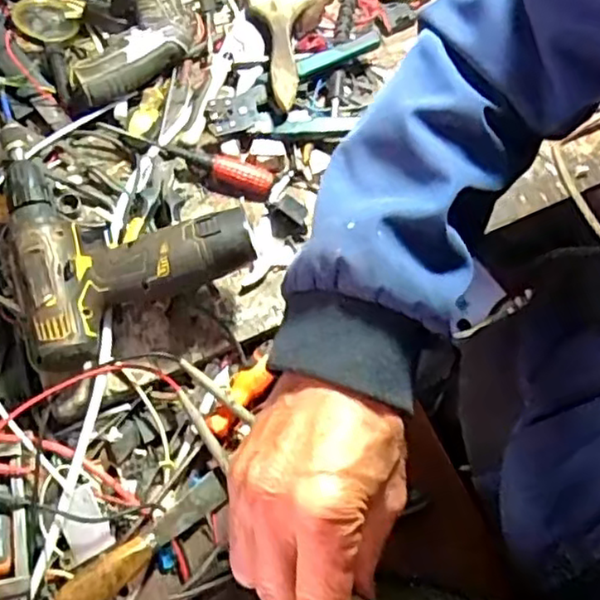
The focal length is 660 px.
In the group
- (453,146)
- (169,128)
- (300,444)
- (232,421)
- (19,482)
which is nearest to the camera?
(300,444)

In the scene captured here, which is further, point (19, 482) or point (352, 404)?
point (19, 482)

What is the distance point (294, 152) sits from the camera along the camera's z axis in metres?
0.613

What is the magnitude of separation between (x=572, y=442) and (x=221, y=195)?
341mm

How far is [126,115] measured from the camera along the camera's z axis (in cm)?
61.2

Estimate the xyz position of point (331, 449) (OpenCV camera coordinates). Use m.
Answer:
(0.012, 0.067, 0.314)

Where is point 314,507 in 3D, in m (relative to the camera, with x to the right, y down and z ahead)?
(0.004, 0.086, 0.295)

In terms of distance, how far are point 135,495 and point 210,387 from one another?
0.336 ft

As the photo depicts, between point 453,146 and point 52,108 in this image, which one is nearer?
point 453,146

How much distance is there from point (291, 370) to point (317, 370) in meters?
0.015

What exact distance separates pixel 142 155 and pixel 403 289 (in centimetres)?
35.9

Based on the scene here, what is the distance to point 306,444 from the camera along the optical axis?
31.6 centimetres

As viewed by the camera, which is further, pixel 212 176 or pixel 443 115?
pixel 212 176

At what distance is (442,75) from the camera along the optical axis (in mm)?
370

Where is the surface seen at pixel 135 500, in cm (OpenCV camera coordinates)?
(-13.0, 15.6, 52.5)

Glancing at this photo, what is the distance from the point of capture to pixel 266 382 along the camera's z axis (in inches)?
22.04

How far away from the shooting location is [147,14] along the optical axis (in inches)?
23.71

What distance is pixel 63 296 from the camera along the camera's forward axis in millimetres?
489

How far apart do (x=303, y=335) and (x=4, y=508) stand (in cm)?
29.0

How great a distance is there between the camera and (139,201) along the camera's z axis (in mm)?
578

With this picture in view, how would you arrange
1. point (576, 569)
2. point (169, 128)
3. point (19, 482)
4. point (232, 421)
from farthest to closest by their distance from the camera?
point (169, 128) → point (232, 421) → point (19, 482) → point (576, 569)

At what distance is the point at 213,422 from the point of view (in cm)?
54.4

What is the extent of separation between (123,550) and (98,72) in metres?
0.402
